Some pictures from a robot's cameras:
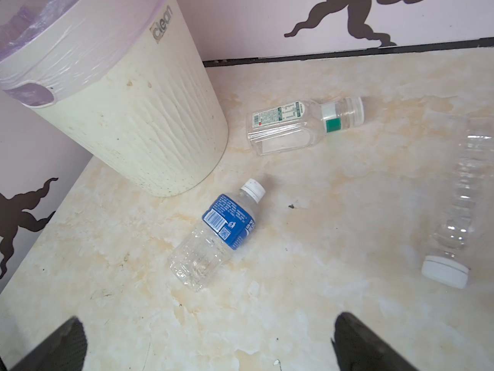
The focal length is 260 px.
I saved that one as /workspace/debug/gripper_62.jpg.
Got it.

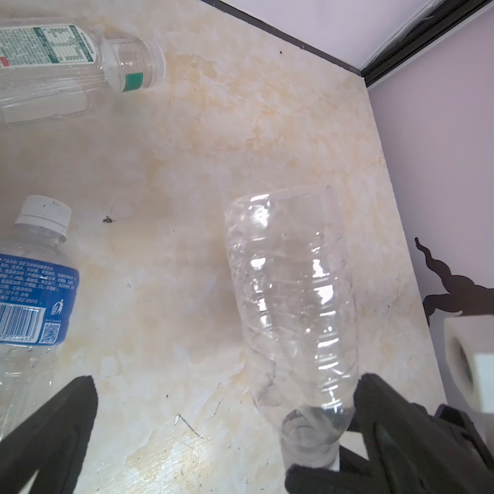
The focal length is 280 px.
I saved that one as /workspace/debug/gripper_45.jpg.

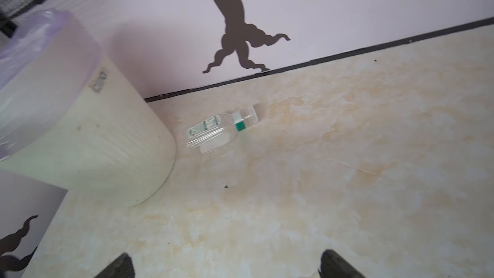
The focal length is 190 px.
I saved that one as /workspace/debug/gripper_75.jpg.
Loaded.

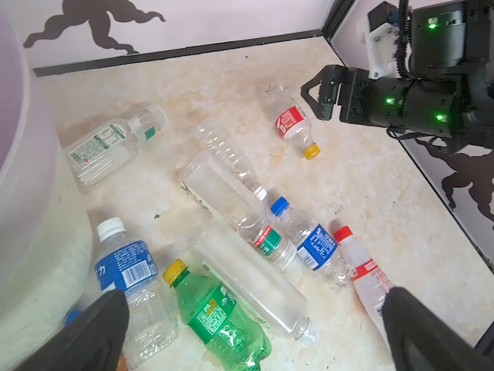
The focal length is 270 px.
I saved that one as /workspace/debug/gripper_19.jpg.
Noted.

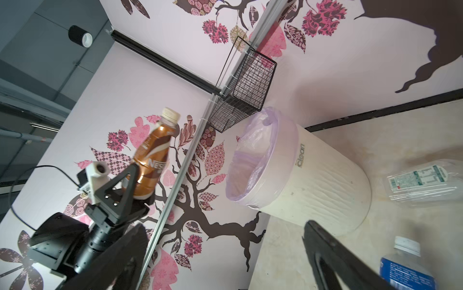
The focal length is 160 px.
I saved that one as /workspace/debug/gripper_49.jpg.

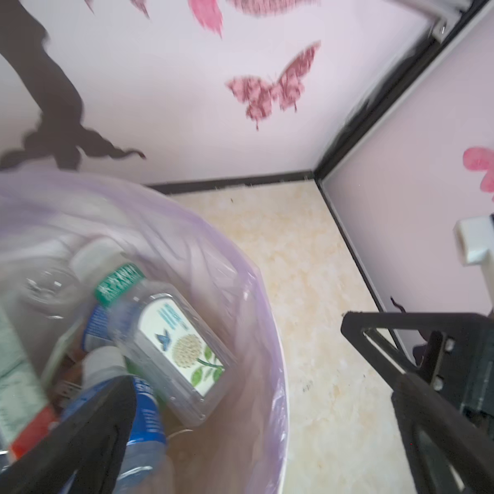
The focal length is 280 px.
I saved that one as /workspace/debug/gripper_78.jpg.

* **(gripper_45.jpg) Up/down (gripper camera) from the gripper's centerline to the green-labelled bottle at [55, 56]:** up
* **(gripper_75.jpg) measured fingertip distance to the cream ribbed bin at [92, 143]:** 0.307 m
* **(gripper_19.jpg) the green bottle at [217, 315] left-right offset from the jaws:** left: 0.040 m
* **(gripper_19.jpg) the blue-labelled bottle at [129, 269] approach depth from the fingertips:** 0.170 m
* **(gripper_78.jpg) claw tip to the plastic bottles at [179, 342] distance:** 0.141 m
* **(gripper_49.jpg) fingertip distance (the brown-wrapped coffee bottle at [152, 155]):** 0.245 m
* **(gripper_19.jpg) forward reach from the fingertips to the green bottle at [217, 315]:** 0.150 m
